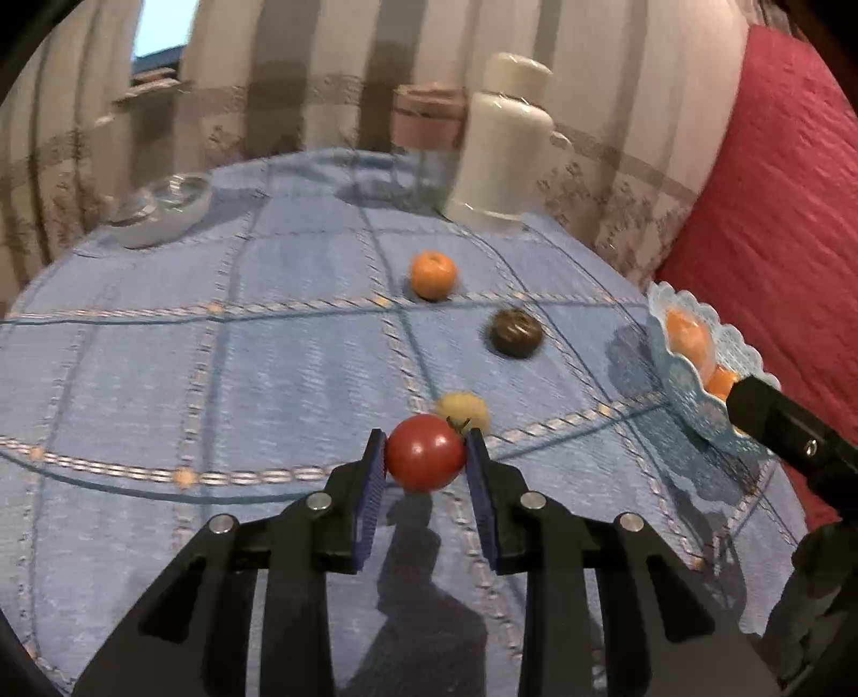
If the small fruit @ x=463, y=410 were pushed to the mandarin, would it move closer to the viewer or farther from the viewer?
farther
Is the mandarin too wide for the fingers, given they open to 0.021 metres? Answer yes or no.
Yes.
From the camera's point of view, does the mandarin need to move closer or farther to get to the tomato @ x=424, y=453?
closer
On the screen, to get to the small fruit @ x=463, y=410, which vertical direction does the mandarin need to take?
down
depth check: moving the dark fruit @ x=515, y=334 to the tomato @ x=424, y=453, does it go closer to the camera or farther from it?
closer
